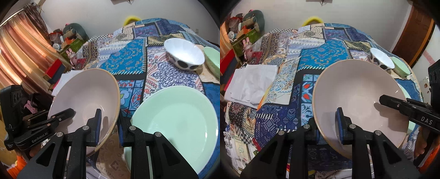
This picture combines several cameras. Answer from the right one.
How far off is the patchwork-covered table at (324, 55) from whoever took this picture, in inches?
About 13.0 in
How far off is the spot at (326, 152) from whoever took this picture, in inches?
About 5.4 in
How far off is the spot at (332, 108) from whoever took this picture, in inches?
About 4.6 in
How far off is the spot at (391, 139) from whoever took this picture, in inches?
About 3.5 in
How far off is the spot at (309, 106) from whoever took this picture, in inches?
About 7.6 in
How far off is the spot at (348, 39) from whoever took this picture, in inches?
About 21.4 in
